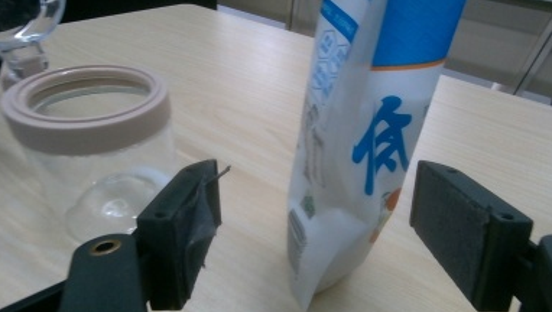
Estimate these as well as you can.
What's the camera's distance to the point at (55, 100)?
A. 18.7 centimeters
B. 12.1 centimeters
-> A. 18.7 centimeters
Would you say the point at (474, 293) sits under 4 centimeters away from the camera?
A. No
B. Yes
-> A. No
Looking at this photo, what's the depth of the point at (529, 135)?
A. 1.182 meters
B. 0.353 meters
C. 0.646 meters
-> B. 0.353 meters
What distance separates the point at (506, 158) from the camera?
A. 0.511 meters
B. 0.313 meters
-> B. 0.313 meters
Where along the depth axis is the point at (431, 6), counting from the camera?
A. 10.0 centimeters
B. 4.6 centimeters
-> A. 10.0 centimeters
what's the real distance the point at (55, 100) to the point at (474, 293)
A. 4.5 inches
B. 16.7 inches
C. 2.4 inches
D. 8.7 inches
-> D. 8.7 inches
